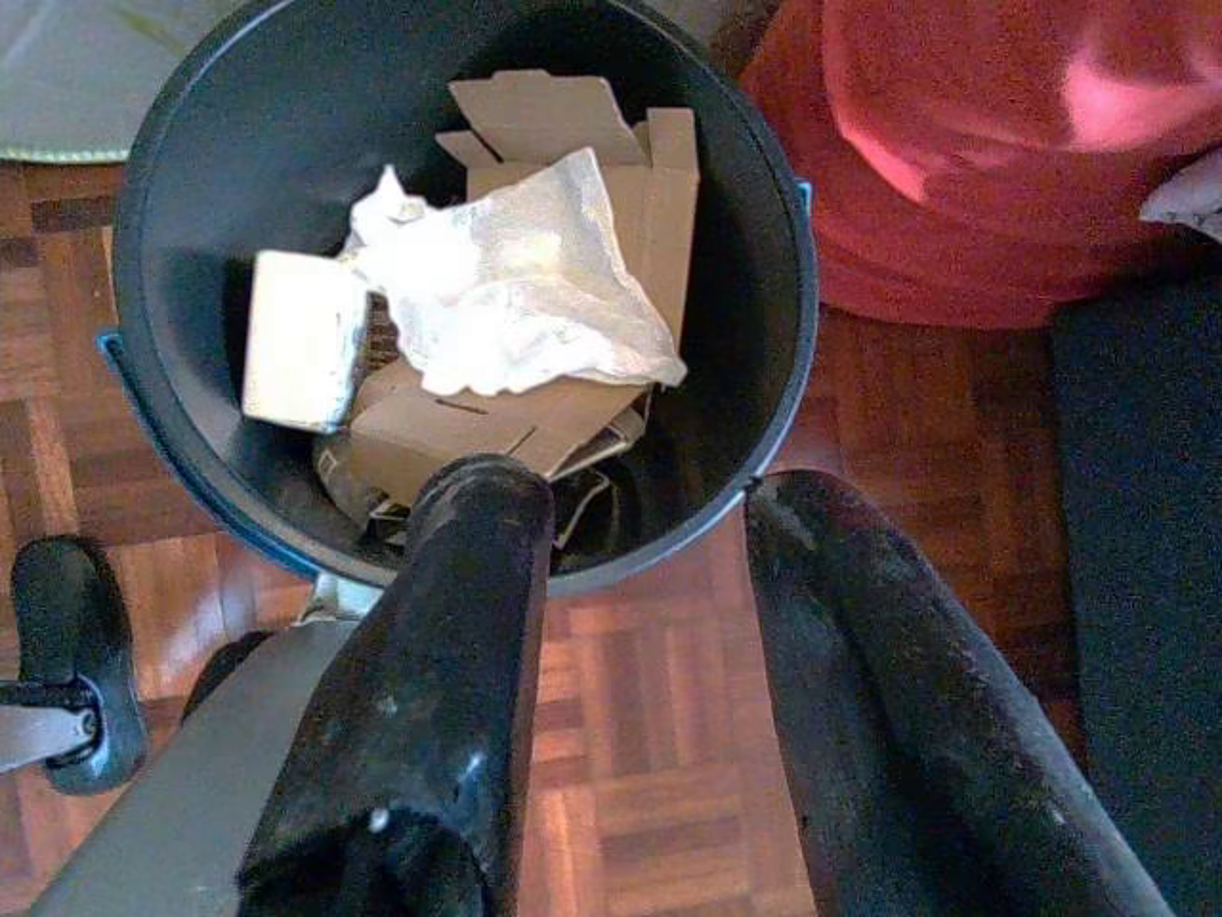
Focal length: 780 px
[INFO] the small white box at x=306, y=341 actual length: 0.091 meters
[INFO] nearest to cam (the crumpled white paper at x=516, y=287|the small white box at x=306, y=341): the small white box
[INFO] gripper opening for the small white box at x=306, y=341: 0.062 meters
